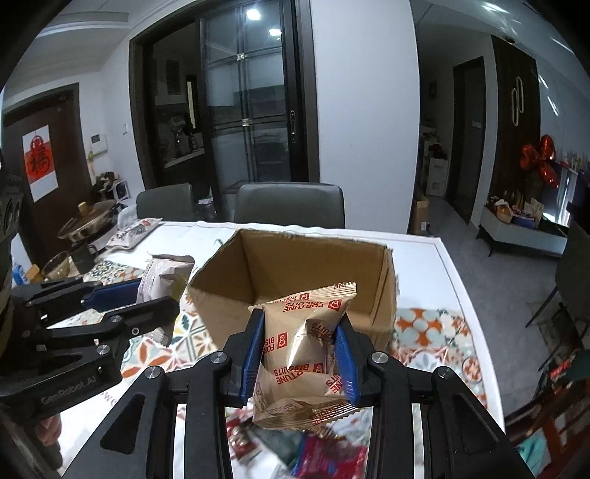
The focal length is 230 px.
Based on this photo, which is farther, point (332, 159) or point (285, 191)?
point (332, 159)

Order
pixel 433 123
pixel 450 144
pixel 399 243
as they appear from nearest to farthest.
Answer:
pixel 399 243, pixel 450 144, pixel 433 123

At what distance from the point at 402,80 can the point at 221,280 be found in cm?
133.5

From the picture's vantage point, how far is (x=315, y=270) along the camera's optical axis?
35.2 centimetres

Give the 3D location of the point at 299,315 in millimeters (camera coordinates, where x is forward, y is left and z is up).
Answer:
(98, 0, -28)

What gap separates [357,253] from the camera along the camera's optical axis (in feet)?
1.021

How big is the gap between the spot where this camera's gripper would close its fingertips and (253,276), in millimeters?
286

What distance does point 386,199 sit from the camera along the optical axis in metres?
1.312

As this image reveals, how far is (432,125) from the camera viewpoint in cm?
291.8

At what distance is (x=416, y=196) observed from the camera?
1.328 metres

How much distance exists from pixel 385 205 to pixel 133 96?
2.201 meters

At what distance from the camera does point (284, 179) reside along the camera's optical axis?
1.519 meters

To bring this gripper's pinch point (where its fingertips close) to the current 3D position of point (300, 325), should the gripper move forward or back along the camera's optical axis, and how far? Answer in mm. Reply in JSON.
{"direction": "back", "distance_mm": 36}

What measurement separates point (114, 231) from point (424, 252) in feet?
3.504

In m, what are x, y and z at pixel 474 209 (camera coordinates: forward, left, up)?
(2.021, -2.042, 0.520)

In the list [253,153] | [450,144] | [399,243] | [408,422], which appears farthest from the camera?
[450,144]

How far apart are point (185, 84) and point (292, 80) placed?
2.140 meters

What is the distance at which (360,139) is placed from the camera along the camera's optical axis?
115.1 centimetres

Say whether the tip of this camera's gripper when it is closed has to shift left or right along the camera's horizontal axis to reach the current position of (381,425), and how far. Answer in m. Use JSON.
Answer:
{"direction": "right", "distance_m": 0.022}

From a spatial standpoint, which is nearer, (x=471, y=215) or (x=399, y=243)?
(x=399, y=243)

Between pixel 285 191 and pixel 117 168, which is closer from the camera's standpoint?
pixel 285 191

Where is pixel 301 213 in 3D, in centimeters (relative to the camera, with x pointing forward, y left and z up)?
(71.1, -0.8, 12.7)

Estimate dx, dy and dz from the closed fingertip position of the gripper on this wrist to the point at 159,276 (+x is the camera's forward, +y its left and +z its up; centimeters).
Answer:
(0.6, 9.7, 2.1)

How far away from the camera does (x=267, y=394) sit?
3.43 inches

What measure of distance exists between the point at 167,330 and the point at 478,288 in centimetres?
191.1

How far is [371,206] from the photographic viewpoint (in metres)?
1.364

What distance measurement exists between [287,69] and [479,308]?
201.0 centimetres
